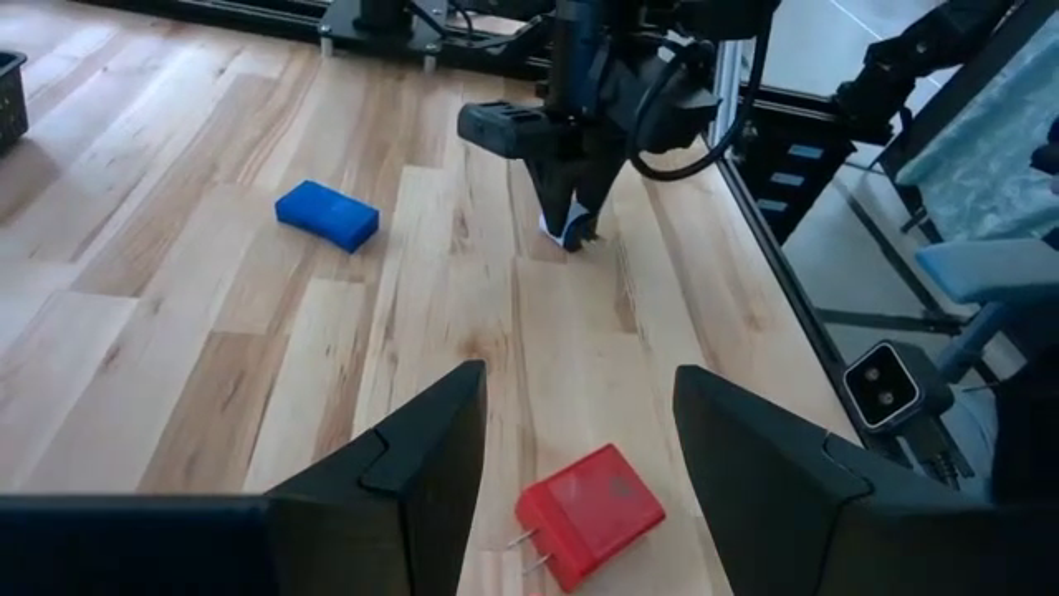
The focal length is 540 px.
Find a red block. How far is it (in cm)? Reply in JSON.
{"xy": [588, 510], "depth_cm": 24.6}
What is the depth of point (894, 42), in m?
0.615
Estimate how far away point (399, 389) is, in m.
0.301
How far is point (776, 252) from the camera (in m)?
0.474
